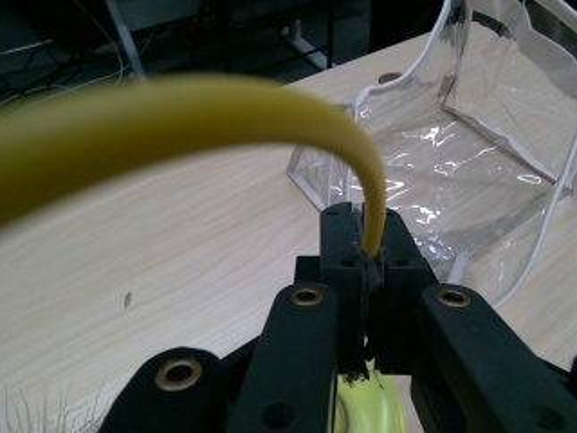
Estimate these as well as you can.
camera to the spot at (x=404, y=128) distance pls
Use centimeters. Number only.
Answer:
49.4
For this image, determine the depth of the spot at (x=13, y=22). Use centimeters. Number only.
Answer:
184.0
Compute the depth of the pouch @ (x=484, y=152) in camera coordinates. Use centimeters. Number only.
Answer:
45.9
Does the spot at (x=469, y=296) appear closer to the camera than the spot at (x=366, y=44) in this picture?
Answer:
Yes.
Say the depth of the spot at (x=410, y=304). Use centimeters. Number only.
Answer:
8.1
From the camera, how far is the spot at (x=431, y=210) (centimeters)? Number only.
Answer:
40.9
